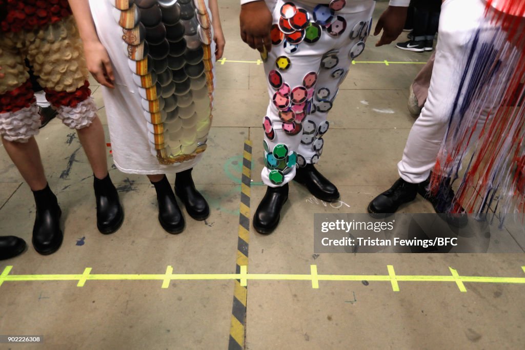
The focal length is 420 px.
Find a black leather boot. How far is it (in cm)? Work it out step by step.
Pixel: (46, 222)
Edges: (46, 186), (47, 254)
Size in the image = √((47 − 46)² + (254 − 186)²) = 68 px
Real size ≈ 25.0 cm
Distance = focal length × real size ÷ size in the image = 420 × 25.0 ÷ 68 = 154.4 cm
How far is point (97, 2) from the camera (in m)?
1.062
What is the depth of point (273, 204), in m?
1.598
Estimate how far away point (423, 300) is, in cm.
139.1
